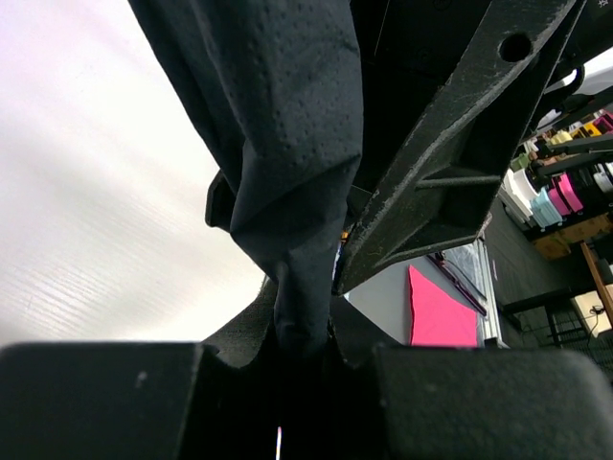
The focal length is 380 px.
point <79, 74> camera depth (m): 0.371
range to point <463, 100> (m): 0.102
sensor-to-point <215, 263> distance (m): 0.393
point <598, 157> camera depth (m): 1.205
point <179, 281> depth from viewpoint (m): 0.356
